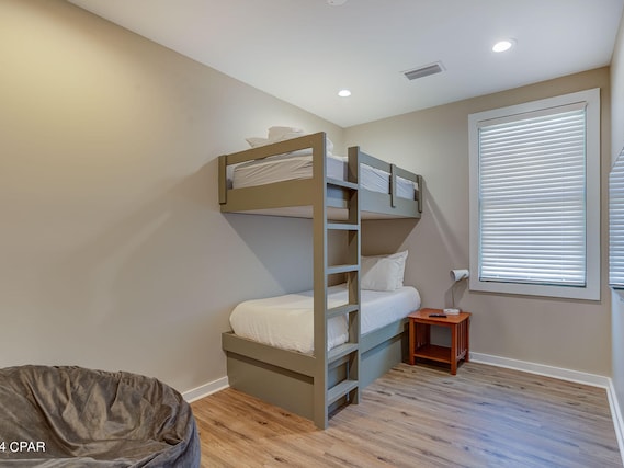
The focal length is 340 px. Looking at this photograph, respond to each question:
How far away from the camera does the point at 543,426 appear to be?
2226 millimetres

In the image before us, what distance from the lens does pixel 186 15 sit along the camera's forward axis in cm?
221

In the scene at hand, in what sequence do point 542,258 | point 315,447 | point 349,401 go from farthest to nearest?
point 542,258, point 349,401, point 315,447

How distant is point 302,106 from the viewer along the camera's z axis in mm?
3710

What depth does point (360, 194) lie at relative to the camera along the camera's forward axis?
2.68 m

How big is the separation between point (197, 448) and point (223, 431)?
790mm

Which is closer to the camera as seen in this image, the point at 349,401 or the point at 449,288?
the point at 349,401

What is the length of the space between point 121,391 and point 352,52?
2.69 metres

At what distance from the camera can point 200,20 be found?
2.25 metres

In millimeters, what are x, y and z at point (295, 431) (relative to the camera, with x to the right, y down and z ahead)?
(-105, 1273, 2214)

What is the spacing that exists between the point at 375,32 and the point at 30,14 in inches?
82.0

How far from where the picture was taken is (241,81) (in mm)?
3107

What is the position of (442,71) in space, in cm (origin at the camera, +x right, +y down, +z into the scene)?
(112, -139, 292)

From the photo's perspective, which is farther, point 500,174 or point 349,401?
point 500,174

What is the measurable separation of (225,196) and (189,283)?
29.8 inches

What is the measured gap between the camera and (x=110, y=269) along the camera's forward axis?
2274 millimetres

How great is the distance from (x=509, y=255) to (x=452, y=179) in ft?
3.11

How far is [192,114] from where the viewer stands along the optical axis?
2.75 meters

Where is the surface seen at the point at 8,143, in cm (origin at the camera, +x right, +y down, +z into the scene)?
(-166, -50, 189)

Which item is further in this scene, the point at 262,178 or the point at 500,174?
the point at 500,174

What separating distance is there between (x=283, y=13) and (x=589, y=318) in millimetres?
3396

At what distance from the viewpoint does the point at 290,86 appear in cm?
321

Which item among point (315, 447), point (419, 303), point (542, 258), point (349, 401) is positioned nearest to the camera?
point (315, 447)
